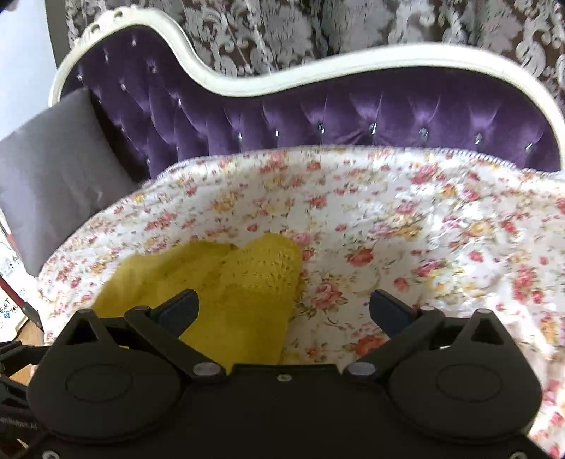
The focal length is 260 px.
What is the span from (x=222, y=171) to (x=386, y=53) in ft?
1.24

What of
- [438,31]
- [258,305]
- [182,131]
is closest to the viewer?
[258,305]

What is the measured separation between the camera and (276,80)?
47.7 centimetres

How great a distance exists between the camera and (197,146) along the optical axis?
0.61 m

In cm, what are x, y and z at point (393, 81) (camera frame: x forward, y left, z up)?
(35.5, -17.6, 24.5)

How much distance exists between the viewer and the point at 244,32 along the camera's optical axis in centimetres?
45.8

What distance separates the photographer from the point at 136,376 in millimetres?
47

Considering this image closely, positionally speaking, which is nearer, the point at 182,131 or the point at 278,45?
the point at 278,45

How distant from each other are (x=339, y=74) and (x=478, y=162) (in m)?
0.28

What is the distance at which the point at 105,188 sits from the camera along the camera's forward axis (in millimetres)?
516

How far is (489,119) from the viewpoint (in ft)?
0.97

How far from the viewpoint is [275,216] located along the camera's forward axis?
12.62 inches

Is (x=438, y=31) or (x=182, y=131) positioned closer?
(x=438, y=31)

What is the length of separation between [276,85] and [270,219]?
0.33 meters

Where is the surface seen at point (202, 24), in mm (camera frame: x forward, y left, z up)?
(434, 188, 466)

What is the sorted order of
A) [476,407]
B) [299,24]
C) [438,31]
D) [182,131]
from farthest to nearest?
1. [182,131]
2. [299,24]
3. [438,31]
4. [476,407]

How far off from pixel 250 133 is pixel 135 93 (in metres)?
0.36

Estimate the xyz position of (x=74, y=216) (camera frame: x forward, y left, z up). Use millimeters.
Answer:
(462, 491, 34)

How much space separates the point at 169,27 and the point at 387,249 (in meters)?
0.71

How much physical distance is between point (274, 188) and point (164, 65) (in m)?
0.49

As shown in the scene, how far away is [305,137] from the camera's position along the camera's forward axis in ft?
1.57

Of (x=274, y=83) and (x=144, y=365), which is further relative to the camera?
(x=274, y=83)

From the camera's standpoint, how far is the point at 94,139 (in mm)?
495
